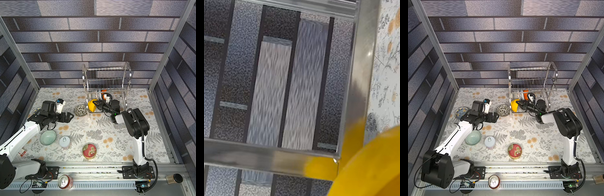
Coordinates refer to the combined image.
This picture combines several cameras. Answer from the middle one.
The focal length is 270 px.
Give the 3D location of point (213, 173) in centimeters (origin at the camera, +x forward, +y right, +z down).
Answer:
(69.1, -22.3, 17.8)

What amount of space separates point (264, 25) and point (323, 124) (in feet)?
0.946

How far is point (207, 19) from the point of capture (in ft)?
2.347

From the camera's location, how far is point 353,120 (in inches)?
5.48

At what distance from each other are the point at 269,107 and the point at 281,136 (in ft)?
0.257

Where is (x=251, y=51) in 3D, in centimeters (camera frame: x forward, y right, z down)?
(71.5, -12.9, -11.4)

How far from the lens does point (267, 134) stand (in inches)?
27.69

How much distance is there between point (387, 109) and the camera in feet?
1.501

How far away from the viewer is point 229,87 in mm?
707

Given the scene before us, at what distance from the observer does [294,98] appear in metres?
0.712

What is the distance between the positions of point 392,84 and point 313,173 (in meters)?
0.348

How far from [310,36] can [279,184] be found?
0.371 meters

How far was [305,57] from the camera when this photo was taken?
71.9 cm

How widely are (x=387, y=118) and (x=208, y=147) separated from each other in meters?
0.372

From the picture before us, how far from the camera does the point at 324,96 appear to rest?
0.715 meters

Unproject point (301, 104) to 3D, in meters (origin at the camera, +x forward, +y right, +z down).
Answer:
(0.712, 0.002, 0.017)

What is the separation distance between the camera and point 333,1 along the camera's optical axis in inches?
27.78
